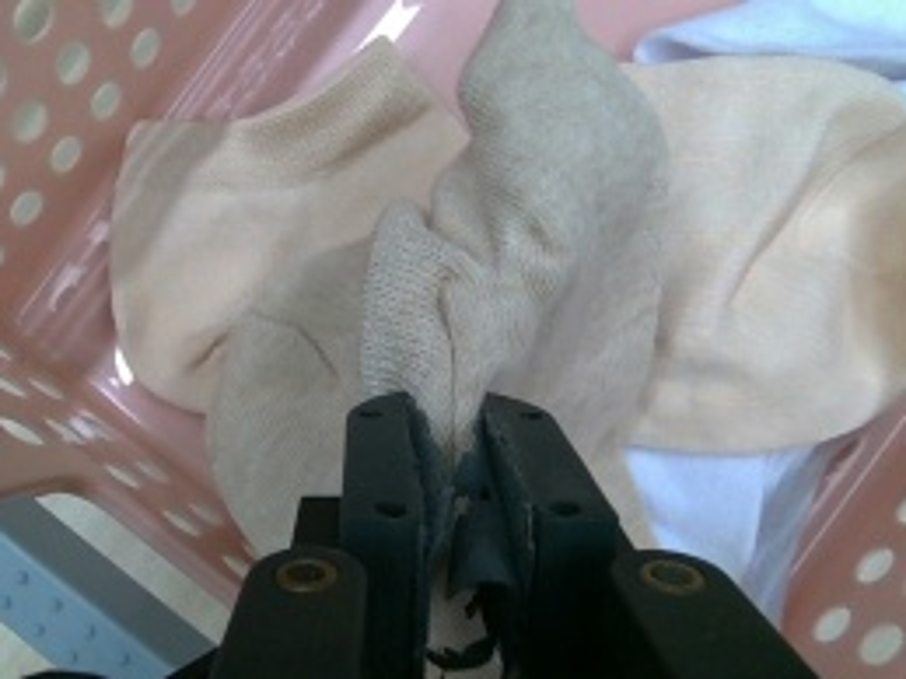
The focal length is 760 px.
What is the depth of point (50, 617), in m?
0.10
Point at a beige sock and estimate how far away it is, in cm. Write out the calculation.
Position in the image: (260, 190)
Edge pixels: (116, 322), (392, 49)
Apparent size = sqrt((392 - 116)^2 + (322 - 49)^2) = 388 px
True size: about 9.2 cm
Distance from the camera = focal length * true size / apparent size = 760 * 9.2 / 388 = 18.0 cm
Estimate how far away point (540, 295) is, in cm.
11.5
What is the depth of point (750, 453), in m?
0.16
